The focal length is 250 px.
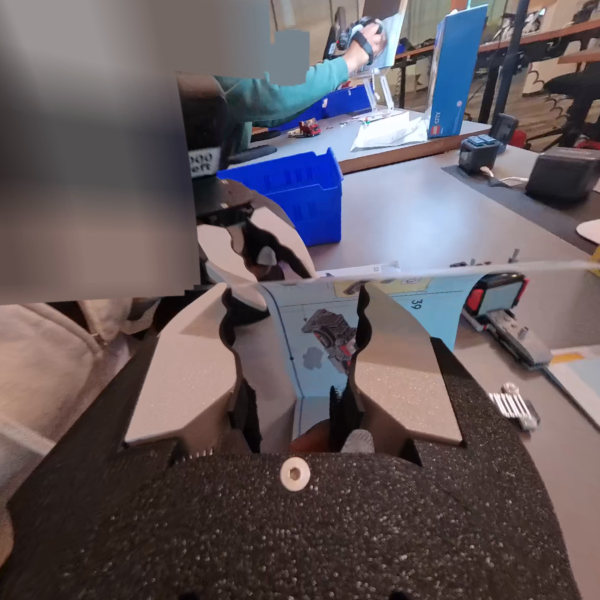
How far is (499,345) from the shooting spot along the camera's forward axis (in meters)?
0.23

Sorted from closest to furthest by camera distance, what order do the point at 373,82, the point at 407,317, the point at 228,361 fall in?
the point at 228,361 < the point at 407,317 < the point at 373,82

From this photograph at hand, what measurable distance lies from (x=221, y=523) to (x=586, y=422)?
258 millimetres

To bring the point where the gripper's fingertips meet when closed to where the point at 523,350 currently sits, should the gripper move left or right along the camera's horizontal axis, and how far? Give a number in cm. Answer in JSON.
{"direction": "right", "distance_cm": 18.7}

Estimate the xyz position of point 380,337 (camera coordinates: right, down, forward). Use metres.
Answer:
(0.029, 0.013, 0.091)

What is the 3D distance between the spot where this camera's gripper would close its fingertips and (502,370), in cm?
20.1

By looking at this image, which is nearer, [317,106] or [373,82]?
[373,82]

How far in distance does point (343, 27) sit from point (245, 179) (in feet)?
2.75

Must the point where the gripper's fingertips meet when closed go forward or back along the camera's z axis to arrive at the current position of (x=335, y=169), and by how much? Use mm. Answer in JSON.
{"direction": "forward", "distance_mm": 270}

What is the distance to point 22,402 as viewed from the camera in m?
0.17

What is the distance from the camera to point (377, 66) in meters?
0.93

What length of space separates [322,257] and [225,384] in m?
0.35

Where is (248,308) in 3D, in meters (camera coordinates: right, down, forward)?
(-0.064, 0.011, 0.309)

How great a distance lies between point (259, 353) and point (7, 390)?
186mm

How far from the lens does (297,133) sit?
3.566 feet

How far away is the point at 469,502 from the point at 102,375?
0.33 metres

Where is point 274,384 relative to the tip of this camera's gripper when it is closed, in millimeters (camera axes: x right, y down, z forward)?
(-23, 91, 102)

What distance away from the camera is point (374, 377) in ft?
0.25

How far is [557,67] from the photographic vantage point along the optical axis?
318.9 cm

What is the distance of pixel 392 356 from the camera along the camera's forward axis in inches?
3.26

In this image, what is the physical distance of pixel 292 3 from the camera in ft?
13.96

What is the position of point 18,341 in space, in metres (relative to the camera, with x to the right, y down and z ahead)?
(-0.198, 0.029, 0.177)

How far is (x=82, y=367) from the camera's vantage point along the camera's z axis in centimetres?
21.6

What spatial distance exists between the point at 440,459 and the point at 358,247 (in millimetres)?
371

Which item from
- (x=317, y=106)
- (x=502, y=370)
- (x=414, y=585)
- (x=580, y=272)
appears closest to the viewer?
(x=414, y=585)

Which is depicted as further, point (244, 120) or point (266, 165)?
point (244, 120)

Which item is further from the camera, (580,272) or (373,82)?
(373,82)
